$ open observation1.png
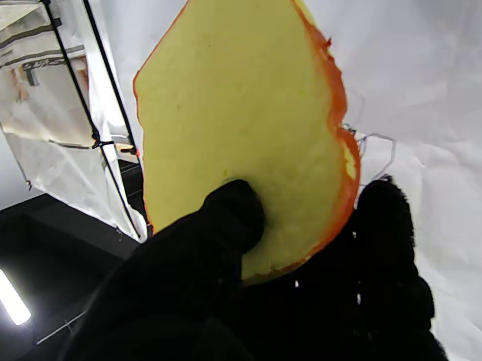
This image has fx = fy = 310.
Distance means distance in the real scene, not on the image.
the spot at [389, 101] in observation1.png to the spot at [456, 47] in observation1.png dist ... 6 inches
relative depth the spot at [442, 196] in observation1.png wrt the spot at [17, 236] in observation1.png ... -184 inches
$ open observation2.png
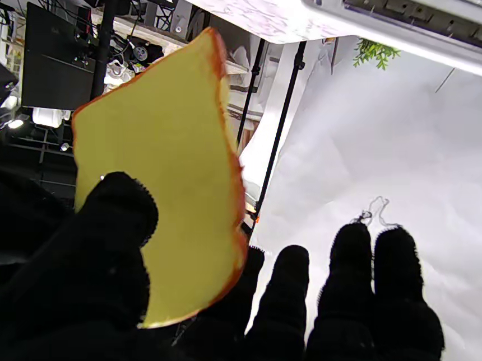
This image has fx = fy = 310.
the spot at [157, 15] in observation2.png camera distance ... 59 inches
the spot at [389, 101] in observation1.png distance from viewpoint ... 26 inches
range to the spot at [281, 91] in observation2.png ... 45 inches
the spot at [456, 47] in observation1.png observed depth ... 22 inches
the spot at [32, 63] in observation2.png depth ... 38 inches
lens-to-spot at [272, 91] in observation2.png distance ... 48 inches
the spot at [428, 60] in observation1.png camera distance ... 23 inches
